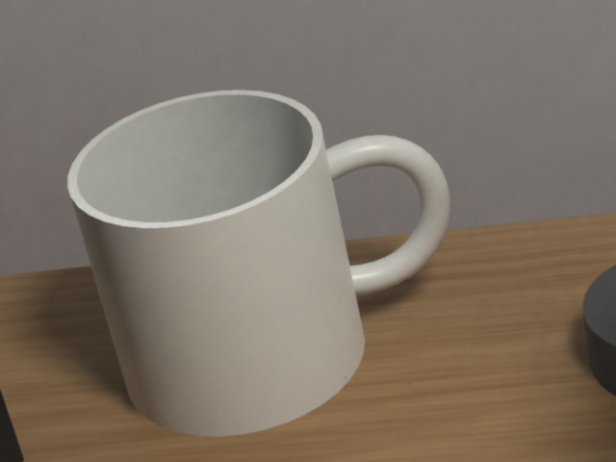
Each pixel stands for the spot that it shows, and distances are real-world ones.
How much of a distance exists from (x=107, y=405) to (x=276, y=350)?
0.237ft

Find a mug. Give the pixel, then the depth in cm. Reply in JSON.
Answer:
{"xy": [242, 274], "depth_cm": 57.8}

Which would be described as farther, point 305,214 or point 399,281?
point 399,281

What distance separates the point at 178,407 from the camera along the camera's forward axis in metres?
0.609

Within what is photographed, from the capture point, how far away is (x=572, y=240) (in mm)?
667

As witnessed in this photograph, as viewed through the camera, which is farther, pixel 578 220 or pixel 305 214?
pixel 578 220

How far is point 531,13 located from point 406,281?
1.094 feet

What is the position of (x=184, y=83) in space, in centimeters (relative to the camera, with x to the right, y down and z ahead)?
(-6.5, -7.8, 100.3)

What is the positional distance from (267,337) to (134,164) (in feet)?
0.274

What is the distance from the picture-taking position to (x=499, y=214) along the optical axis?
3.379 feet

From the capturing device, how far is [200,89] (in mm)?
1004

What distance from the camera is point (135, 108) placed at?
1.014 meters

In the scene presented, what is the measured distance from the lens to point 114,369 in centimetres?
65.2

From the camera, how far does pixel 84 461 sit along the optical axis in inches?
24.10

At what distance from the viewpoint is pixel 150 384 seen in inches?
24.02

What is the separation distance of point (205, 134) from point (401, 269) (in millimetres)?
80

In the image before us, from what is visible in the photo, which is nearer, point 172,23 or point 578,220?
point 578,220

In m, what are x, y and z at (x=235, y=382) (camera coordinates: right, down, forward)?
(-0.023, 0.047, 0.598)
